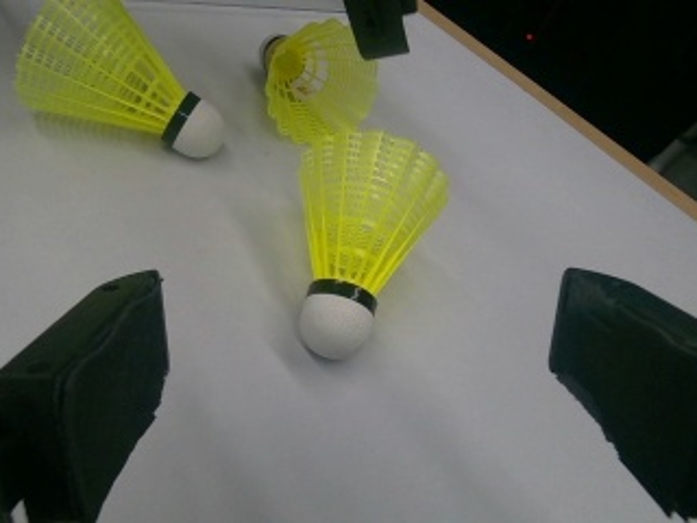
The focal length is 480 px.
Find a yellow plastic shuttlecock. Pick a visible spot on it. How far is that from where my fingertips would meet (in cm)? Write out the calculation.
Where the fingertips would meet: pixel (356, 289), depth ≈ 11.2 cm
Yellow plastic shuttlecock: pixel (373, 179), depth ≈ 18.1 cm
Ahead = object depth − fingertip depth = 18.1 − 11.2 = 6.9 cm
Right of the fingertips ≈ 1.2 cm
Down from the fingertips ≈ -3.8 cm
Distance = √(ahead² + right² + down²) = √(6.9² + 1.2² + (-3.8)²) = 8.0 cm
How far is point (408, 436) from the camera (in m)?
0.168
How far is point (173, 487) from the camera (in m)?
0.134
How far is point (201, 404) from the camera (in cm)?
15.2
